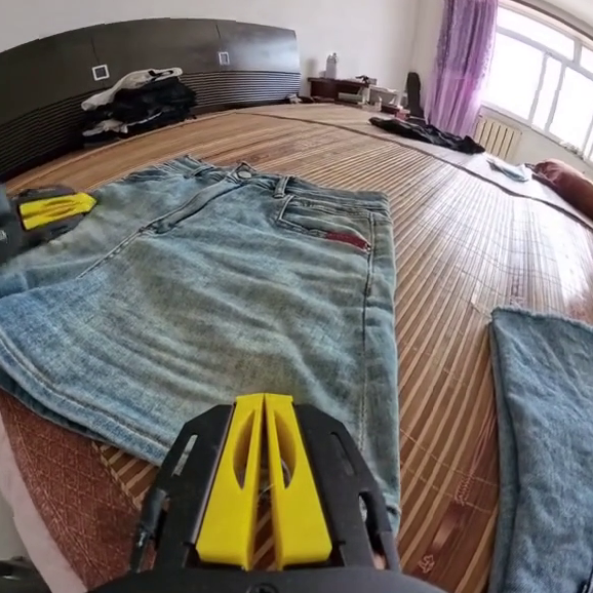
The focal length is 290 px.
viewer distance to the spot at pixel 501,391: 13.6 in
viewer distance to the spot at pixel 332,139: 51.1 in
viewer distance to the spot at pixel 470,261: 24.1 in
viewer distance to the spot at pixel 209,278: 17.7 in
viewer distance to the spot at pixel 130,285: 16.9 in
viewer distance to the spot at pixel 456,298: 19.7 in
